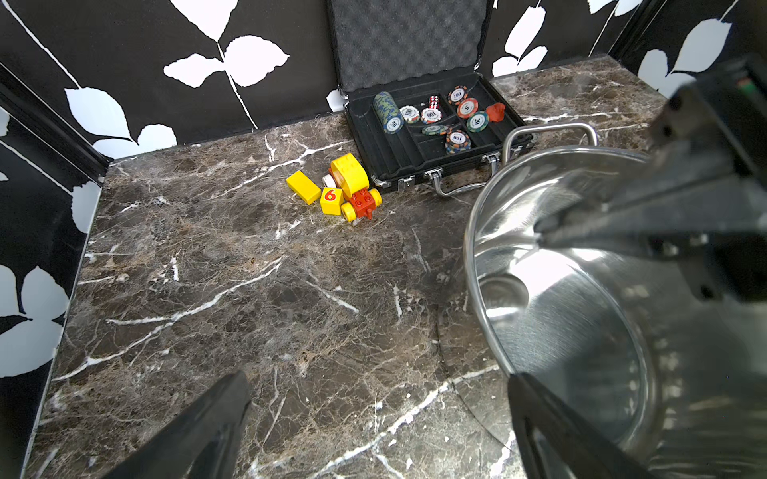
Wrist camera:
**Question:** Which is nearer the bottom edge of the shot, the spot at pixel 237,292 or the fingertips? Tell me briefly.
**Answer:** The fingertips are closer to the bottom edge than the spot at pixel 237,292.

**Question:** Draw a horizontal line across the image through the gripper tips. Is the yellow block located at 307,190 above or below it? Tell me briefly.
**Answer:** In the image, the yellow block located at 307,190 is above the gripper tips.

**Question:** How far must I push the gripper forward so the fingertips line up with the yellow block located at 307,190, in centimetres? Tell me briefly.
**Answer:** 35.7 centimeters.

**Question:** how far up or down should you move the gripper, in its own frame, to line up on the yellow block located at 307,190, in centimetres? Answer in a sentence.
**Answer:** It's 5.3 centimeters down.

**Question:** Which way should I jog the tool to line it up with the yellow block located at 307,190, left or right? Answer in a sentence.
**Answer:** I'm going with left.

